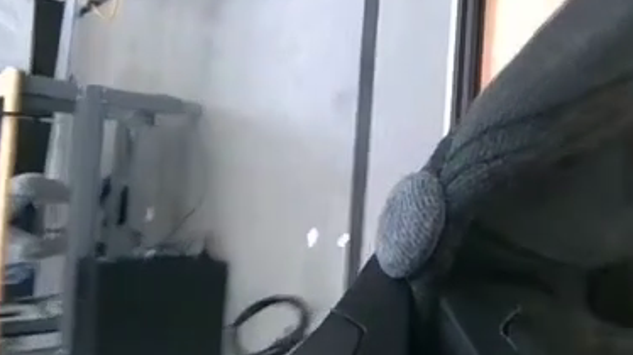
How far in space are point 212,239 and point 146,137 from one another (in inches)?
36.02

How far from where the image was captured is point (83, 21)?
4430mm

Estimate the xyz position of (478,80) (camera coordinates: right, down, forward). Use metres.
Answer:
(0.156, -0.094, 0.517)

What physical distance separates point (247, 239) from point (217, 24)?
1139 mm

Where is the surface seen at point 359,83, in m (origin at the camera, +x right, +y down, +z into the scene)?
(0.159, -0.338, 1.972)

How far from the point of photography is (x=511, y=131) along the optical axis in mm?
90

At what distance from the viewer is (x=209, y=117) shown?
2.813 metres

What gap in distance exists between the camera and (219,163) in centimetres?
269.8

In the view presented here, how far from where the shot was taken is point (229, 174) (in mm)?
2619

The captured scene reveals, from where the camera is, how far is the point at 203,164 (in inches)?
110.80

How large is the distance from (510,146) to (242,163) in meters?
2.474

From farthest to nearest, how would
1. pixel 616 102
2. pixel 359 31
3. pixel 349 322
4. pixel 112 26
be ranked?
pixel 112 26 > pixel 359 31 > pixel 616 102 > pixel 349 322

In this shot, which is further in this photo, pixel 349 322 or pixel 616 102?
pixel 616 102

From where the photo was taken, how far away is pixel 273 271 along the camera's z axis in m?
2.287

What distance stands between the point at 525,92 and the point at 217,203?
8.668 feet

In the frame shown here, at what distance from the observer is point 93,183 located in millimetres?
2686

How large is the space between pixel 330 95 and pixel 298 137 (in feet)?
0.776

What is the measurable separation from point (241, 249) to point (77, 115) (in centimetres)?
100.9

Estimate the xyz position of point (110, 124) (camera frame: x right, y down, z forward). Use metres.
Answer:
(-1.113, -0.291, 3.086)

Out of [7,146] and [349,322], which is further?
[7,146]

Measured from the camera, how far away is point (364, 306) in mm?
77

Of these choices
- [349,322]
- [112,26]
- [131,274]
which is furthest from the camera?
[112,26]

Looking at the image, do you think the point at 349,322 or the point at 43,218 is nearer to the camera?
the point at 349,322
